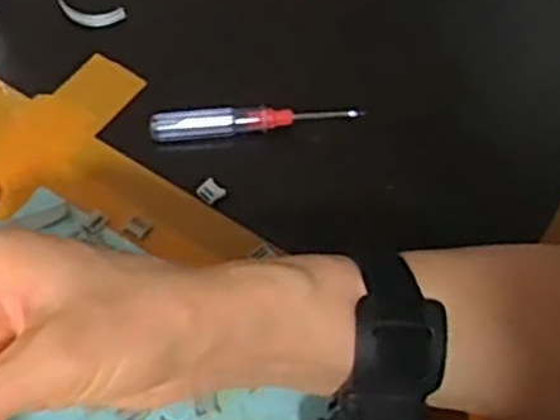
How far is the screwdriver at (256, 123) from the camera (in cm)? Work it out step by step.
Edge pixels: (149, 132), (359, 110)
Real span across the view ≈ 12.2 cm
Span in pixels = √((359 - 149)² + (132 - 110)²) = 211 px
Focal length ≈ 840 px
Depth = focal length · real span / span in pixels = 840 · 12.2 / 211 = 48.6 cm
